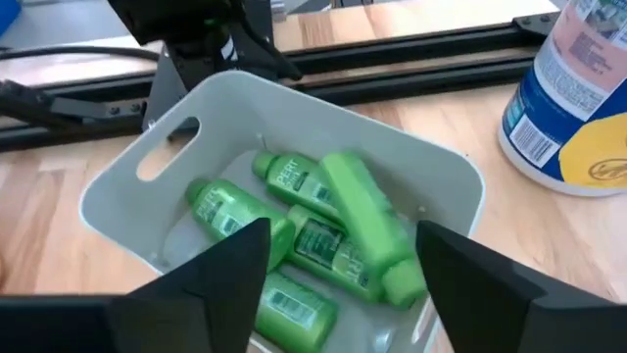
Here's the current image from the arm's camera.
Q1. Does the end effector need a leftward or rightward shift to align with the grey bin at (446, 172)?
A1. Right.

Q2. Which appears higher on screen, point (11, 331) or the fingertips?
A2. The fingertips.

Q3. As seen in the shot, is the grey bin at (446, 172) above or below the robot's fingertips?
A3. Above.

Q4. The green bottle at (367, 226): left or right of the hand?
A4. Right.

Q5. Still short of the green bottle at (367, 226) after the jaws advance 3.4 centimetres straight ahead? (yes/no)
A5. Yes.

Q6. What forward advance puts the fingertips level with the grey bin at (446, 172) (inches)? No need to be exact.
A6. 3 inches.

